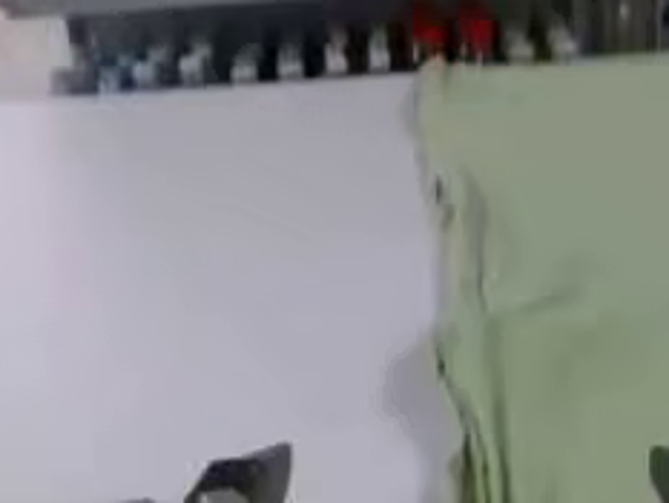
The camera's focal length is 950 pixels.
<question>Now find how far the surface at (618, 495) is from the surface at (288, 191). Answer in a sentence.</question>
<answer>It comes to 26.6 cm.</answer>
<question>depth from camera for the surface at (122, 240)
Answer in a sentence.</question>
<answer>Its depth is about 47.5 cm.</answer>
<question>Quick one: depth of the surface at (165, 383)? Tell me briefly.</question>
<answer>36.6 cm.</answer>
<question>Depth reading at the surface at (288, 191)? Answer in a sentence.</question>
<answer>It's 50.8 cm away.</answer>
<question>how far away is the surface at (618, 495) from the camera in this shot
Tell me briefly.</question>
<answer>Approximately 29.2 cm.</answer>
